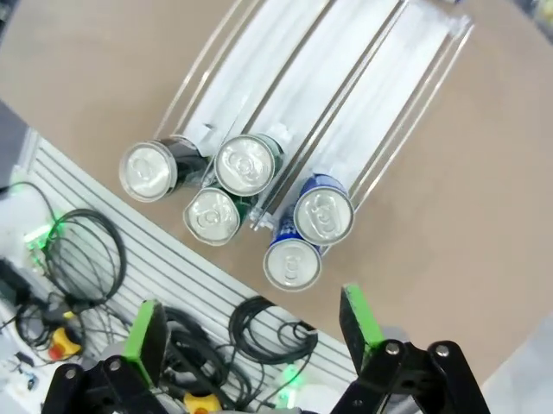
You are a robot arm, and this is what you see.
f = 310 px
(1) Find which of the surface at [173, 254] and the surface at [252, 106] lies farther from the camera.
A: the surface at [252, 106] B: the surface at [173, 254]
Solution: B
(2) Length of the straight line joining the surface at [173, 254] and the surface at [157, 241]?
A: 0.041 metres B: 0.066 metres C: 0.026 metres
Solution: A
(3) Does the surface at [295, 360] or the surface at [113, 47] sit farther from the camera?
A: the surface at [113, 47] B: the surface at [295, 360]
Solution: B
